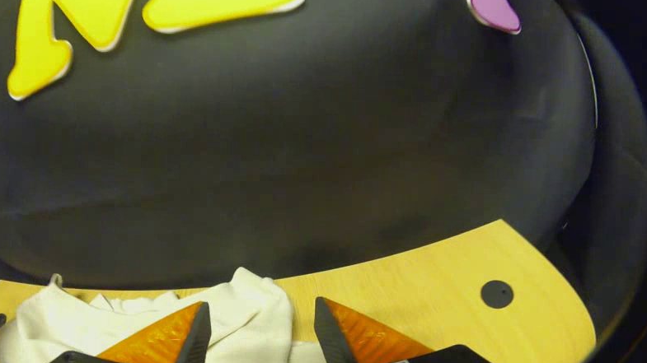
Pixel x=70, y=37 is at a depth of 5.6 inches.
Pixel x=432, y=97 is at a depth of 11.2 inches.
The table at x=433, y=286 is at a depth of 11.7 inches.
